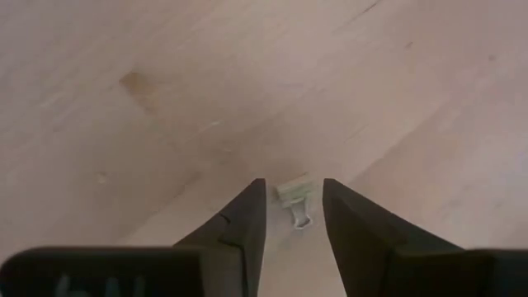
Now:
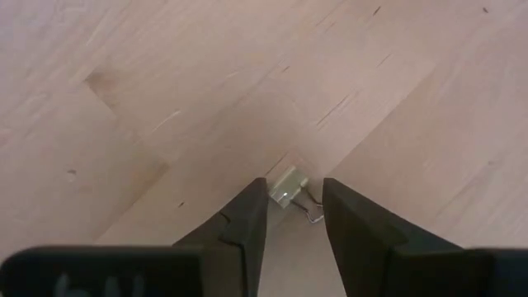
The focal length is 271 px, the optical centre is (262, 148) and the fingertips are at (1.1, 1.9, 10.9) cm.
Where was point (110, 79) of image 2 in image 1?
[149, 82]
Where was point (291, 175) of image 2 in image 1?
[304, 184]
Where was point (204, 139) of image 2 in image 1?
[235, 152]
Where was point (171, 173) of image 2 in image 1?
[202, 179]
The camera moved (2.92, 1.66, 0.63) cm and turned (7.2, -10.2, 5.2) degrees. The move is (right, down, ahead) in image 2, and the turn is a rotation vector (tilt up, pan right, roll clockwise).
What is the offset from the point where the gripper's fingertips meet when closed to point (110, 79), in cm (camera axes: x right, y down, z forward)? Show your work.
Same point in image 1: (149, 82)
Lens distortion: small
Corrected for the turn = (149, 82) rotated by (-7.2, 10.2, -5.2) degrees = (200, 127)
Parallax in x = 200 - 110 = 90 px
Pixels from centre = 200 - 262 = -62 px
Depth = (focal length * move right - pixels from centre * move ahead) / parallax = (271 * 2.92 - (-62) * 0.63) / 90 = (791.32 - (-39.06)) / 90 = 830.38 / 90 = 9.2 cm
Right of the camera = (x - centre x) * depth / focal length = (110 - 262) * 9.2 / 271 = -5.2 cm
Down from the camera = (y - centre y) * depth / focal length = (79 - 148) * 9.2 / 271 = -2.3 cm
From the fingertips = (right, down, depth) - fingertips = (-5.2, -2.3, 9.2) - (1.1, 1.9, 10.9) = (-6.3, -4.2, -1.7) cm
If I closed now, would that point be between the fingertips? no
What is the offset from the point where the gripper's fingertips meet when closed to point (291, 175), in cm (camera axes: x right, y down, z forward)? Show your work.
Same point in image 1: (304, 184)
Lens distortion: small
Corrected for the turn = (304, 184) rotated by (-7.2, 10.2, -5.2) degrees = (362, 215)
Parallax in x = 362 - 291 = 71 px
Pixels from centre = 362 - 262 = 100 px
Depth = (focal length * move right - pixels from centre * move ahead) / parallax = (271 * 2.92 - 100 * 0.63) / 71 = (791.32 - 63) / 71 = 728.32 / 71 = 10.3 cm
Right of the camera = (x - centre x) * depth / focal length = (291 - 262) * 10.3 / 271 = 1.1 cm
Down from the camera = (y - centre y) * depth / focal length = (175 - 148) * 10.3 / 271 = 1.0 cm
From the fingertips = (right, down, depth) - fingertips = (1.1, 1.0, 10.3) - (1.1, 1.9, 10.9) = (0.0, -0.9, -0.6) cm
If I closed now, would that point be between the fingertips? yes
